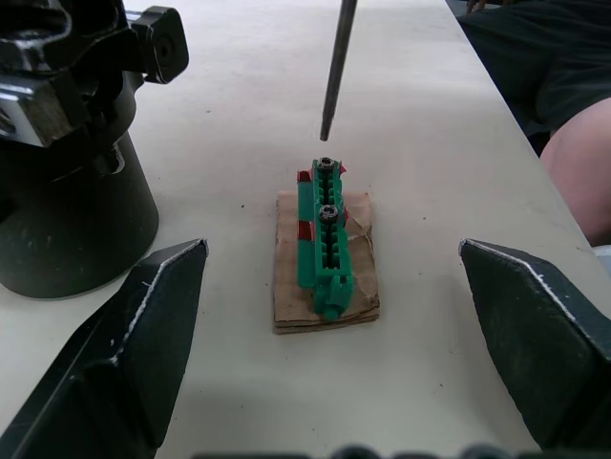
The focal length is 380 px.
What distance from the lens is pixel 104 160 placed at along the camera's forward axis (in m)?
0.08

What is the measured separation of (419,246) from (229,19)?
213mm

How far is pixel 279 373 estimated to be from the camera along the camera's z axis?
3.46 inches

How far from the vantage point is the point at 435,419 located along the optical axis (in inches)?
3.18

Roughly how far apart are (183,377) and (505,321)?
72mm

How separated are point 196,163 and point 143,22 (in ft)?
0.24

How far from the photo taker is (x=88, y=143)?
0.252 feet

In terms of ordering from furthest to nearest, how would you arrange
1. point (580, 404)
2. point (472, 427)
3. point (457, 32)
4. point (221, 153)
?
point (457, 32)
point (221, 153)
point (472, 427)
point (580, 404)

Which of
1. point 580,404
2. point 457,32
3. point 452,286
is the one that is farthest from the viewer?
point 457,32

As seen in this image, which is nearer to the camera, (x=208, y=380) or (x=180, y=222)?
(x=208, y=380)

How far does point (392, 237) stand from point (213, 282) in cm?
5.5

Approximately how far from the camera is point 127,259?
107 millimetres

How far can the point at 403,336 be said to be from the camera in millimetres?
94

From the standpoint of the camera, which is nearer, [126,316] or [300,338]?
[126,316]

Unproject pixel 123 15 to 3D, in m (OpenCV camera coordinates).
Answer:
(-0.032, -0.038, 0.068)

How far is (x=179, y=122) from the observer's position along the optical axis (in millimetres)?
163

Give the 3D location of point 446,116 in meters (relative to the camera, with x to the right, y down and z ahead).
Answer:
(0.064, -0.049, 0.166)

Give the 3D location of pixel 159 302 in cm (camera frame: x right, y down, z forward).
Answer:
(-2.7, 1.4, 7.1)

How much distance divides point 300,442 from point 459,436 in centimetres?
3.4

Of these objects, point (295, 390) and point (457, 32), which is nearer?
point (295, 390)

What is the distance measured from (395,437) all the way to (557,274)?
0.05 metres

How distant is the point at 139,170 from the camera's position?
107mm

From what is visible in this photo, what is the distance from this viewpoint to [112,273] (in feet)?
0.34
